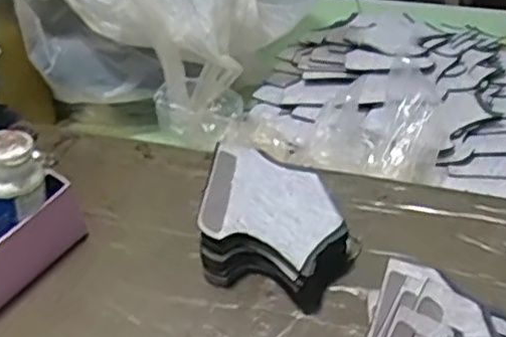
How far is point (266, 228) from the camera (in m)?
0.506
